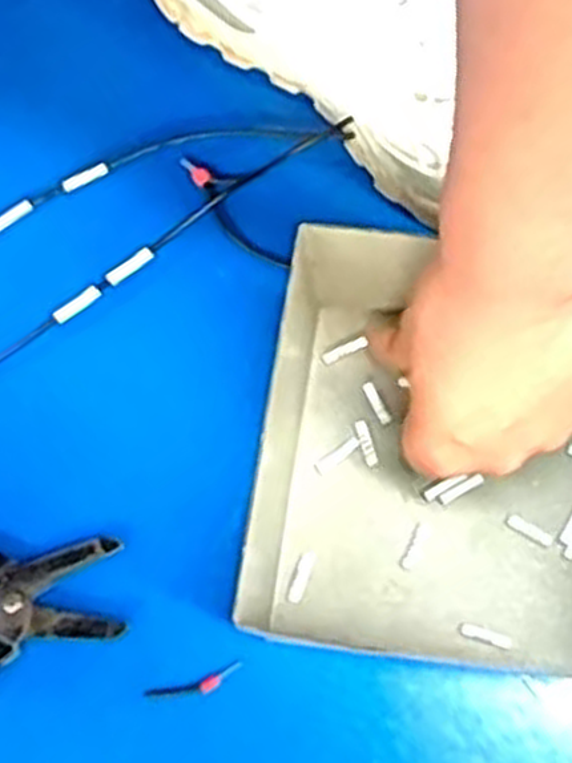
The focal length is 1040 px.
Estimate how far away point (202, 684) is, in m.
0.429
